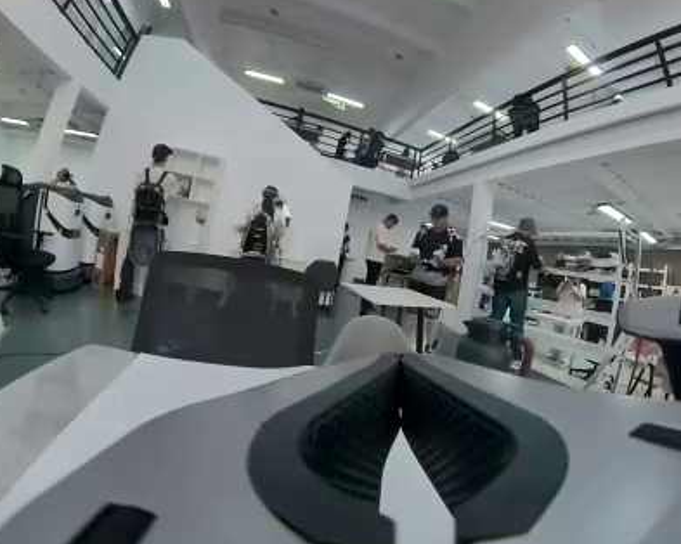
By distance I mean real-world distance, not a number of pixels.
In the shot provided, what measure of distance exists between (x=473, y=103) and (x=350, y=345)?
7.334m

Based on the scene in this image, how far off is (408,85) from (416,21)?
6.795ft

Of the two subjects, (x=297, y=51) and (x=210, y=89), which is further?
(x=297, y=51)

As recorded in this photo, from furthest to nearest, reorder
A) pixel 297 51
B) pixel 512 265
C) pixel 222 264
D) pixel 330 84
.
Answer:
pixel 330 84 > pixel 297 51 > pixel 512 265 > pixel 222 264

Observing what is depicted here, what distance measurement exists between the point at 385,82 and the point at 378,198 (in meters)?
3.535

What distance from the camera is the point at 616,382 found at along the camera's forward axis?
1.703 meters

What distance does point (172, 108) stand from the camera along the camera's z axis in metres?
2.954

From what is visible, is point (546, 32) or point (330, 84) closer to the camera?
point (546, 32)

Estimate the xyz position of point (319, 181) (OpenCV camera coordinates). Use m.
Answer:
(-0.320, -1.260, 3.555)

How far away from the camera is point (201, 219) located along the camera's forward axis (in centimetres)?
325.8

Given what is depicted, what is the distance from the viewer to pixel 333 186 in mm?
3618

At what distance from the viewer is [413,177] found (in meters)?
5.417

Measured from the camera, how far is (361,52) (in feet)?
16.769

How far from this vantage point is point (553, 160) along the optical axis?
199.7 cm

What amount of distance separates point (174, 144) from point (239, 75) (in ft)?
19.337

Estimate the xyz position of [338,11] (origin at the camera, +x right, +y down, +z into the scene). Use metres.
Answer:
(-0.349, -5.488, 4.018)

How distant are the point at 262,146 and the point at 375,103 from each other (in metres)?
5.452

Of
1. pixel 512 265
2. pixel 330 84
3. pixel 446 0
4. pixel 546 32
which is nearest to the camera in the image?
pixel 512 265

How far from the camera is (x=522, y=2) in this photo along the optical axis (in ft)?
7.711

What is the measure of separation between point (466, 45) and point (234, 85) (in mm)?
4674

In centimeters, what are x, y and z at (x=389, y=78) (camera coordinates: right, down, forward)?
(111.3, -520.6, 581.0)

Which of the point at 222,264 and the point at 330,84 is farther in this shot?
the point at 330,84

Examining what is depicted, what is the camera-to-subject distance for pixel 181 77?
290.6 centimetres
